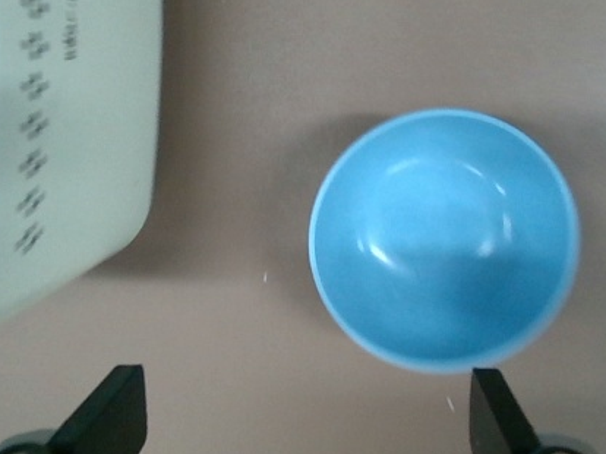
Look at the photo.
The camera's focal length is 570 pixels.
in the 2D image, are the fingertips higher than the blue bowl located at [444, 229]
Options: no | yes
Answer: no
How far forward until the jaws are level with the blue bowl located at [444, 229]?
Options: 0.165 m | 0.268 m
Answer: 0.165 m
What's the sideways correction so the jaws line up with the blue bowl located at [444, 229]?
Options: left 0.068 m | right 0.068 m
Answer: right 0.068 m
